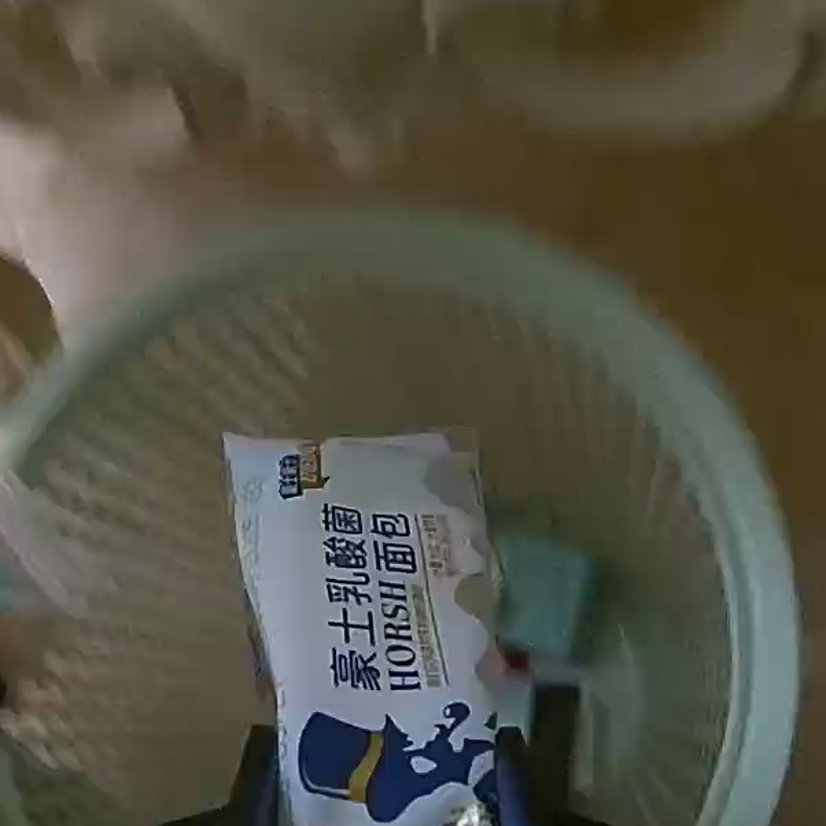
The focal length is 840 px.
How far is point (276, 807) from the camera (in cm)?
10.9
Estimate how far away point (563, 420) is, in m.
0.259
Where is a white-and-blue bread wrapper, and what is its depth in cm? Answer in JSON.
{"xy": [361, 544], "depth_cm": 14.2}
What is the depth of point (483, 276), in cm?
21.9
